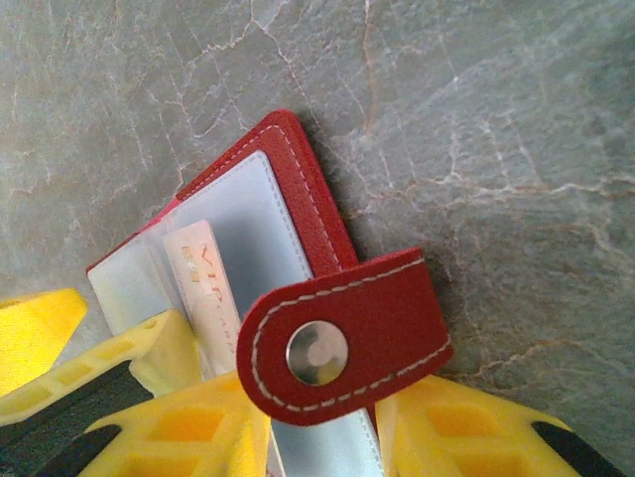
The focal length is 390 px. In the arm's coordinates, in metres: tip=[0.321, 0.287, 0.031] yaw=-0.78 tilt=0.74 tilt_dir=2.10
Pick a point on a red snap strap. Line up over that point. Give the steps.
Red snap strap: pixel (377, 318)
Spot straight below the gripper: (353, 359)
Gap right in the picture ≈ 0.019 m
Gap up in the picture ≈ 0.027 m
Picture right, in the arm's axes = (cos(yaw), sin(yaw)) = (cos(-0.78), sin(-0.78)) = (0.711, -0.703)
Picture up, in the arm's axes = (-sin(yaw), cos(yaw)) = (0.703, 0.711)
Move = gap right × picture right + gap up × picture up = 0.019 × (0.711, -0.703) + 0.027 × (0.703, 0.711) = (0.032, 0.006) m
Target = tip + move = (0.321, 0.287) + (0.032, 0.006) = (0.353, 0.293) m
Distance to move = √(0.032² + 0.006²) = 0.033 m
Lined up to begin with (within 0.02 m)? 0.033 ≥ 0.02, so no
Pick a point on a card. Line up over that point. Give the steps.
Card: pixel (204, 282)
Spot straight below the gripper: (353, 359)
Gap right in the picture ≈ -0.051 m
Gap up in the picture ≈ 0.012 m
Picture right, in the arm's axes = (cos(yaw), sin(yaw)) = (cos(-0.78), sin(-0.78)) = (0.711, -0.703)
Picture up, in the arm's axes = (-sin(yaw), cos(yaw)) = (0.703, 0.711)
Move = gap right × picture right + gap up × picture up = -0.051 × (0.711, -0.703) + 0.012 × (0.703, 0.711) = (-0.028, 0.044) m
Target = tip + move = (0.321, 0.287) + (-0.028, 0.044) = (0.293, 0.331) m
Distance to move = √((-0.028)² + 0.044²) = 0.052 m
Lined up to begin with (within 0.02 m)? 0.052 ≥ 0.02, so no
